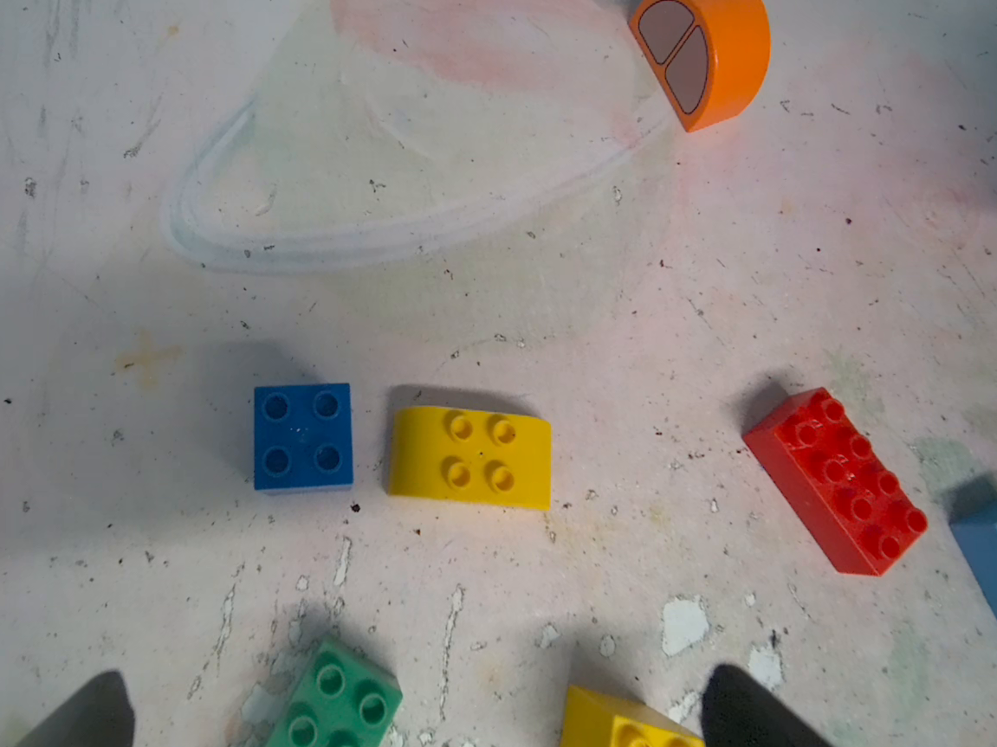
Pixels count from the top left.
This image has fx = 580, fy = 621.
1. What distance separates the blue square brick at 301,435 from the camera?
In camera coordinates, the blue square brick at 301,435 has a depth of 189 mm.
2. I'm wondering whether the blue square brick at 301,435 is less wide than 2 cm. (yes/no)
no
